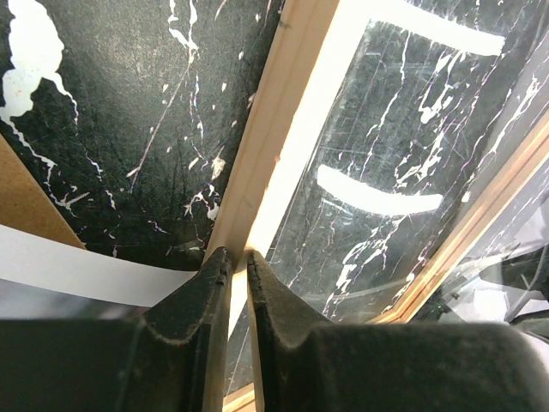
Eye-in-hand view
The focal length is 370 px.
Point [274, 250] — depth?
~8 inches
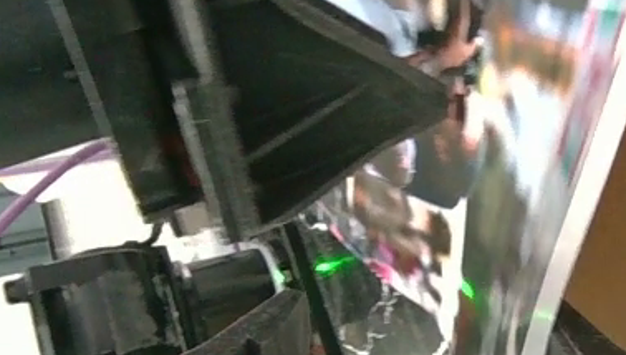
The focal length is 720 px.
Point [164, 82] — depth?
~7 inches
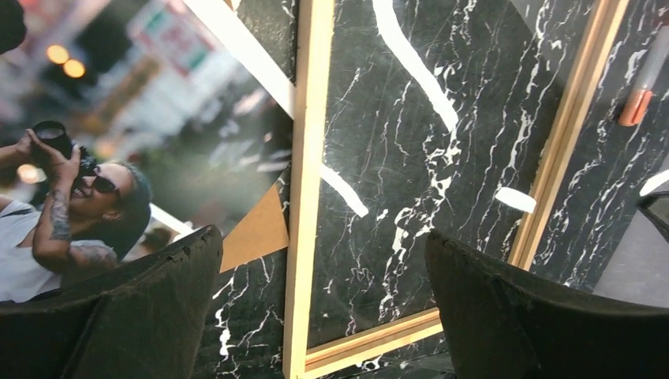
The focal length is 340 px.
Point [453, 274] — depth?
~5 inches
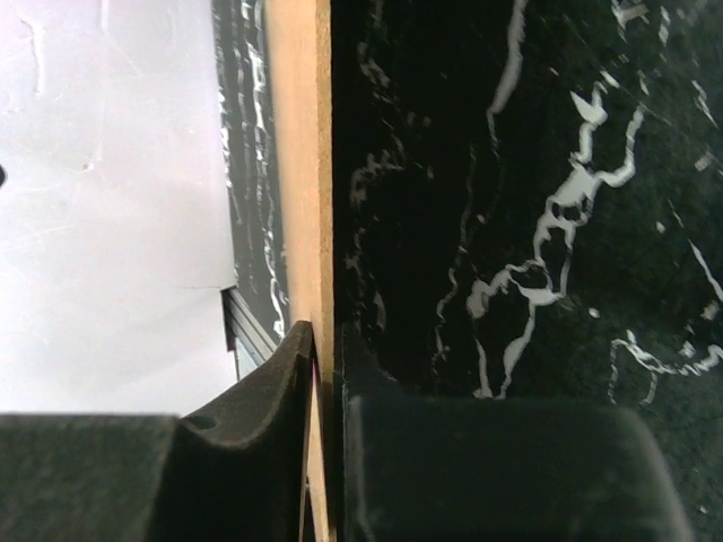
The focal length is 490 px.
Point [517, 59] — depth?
~7 inches
